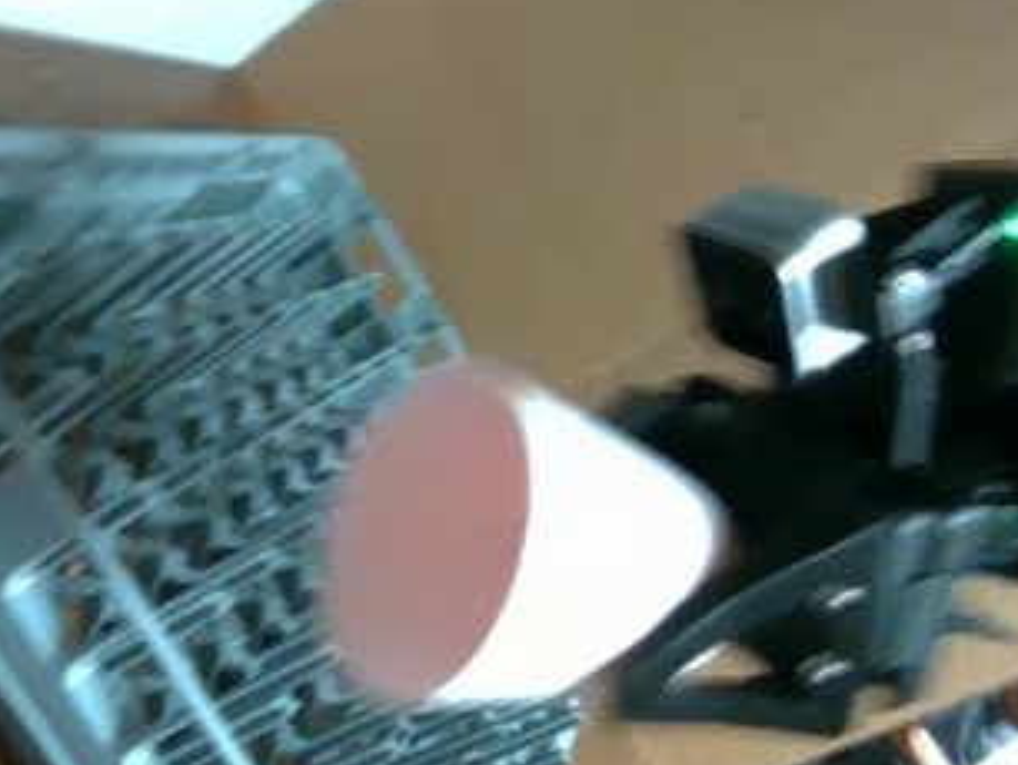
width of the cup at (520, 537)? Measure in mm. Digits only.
76
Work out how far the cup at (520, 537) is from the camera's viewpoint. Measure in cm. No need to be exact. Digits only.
22
